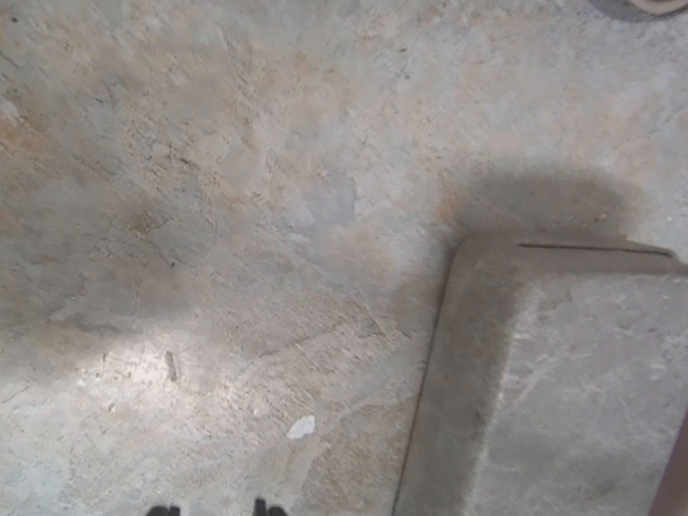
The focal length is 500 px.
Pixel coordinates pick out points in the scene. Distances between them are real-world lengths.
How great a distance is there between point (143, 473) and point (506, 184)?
129mm

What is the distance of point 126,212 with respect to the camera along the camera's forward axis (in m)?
0.11

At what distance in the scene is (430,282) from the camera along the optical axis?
15.7 centimetres

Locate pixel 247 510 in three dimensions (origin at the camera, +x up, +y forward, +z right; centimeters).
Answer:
(-7.2, 15.1, -3.1)

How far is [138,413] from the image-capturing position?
0.13 meters

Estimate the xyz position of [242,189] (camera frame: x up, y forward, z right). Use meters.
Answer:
(0.016, 0.122, -0.026)

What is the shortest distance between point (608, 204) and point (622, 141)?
1.8cm

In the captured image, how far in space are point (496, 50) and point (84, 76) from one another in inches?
4.16

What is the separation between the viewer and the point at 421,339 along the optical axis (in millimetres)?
162

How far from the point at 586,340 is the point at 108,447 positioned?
0.411 feet

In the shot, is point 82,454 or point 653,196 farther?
point 653,196

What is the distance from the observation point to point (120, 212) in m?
0.11

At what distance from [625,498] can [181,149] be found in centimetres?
15.6

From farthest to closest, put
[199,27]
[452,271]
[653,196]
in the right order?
[653,196], [452,271], [199,27]

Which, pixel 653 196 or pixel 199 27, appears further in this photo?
pixel 653 196

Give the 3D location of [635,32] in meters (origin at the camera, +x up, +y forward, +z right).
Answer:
(0.060, 0.163, 0.078)

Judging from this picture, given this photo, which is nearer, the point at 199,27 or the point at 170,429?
the point at 199,27

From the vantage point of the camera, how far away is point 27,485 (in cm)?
11.7

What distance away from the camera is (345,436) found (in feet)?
0.52

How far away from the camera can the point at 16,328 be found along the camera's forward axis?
105 millimetres

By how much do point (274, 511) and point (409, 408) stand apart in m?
0.08

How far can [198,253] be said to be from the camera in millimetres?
121

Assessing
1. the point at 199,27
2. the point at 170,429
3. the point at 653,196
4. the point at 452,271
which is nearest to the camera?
the point at 199,27
